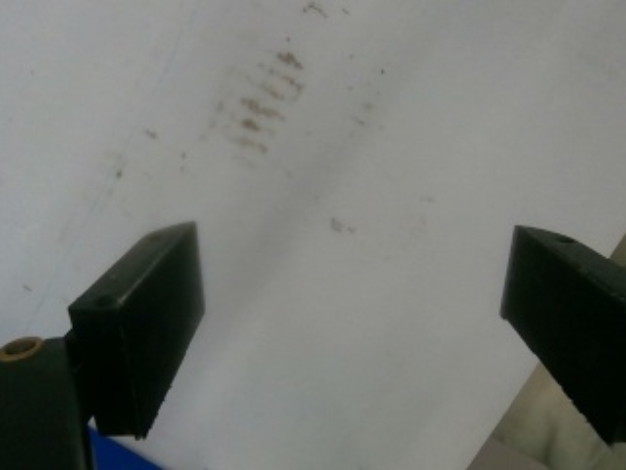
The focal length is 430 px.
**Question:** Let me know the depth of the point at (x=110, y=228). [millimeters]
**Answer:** 262

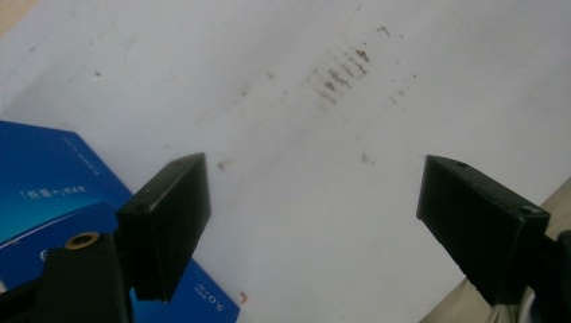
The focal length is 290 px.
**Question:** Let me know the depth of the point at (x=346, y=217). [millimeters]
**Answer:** 295

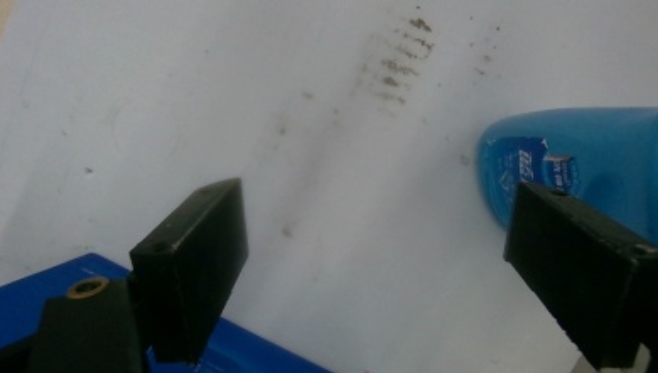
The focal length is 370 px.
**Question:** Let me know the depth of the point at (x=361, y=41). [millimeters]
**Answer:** 262

